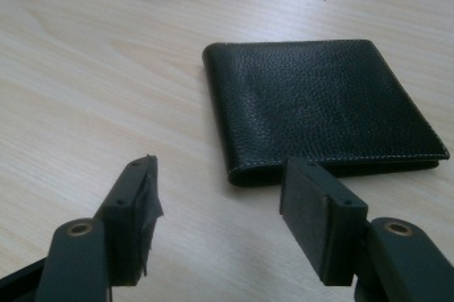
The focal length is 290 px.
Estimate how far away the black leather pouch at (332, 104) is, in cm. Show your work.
Real size ≈ 10.6 cm
Opposite edges: (216, 116), (407, 97)
Size in the image = √((407 - 216)² + (116 - 97)²) = 192 px
Distance = focal length · real size / size in the image = 290 · 10.6 / 192 = 16.0 cm
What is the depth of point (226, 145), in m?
0.141
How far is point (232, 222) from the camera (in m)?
0.134
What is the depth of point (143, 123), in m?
0.166
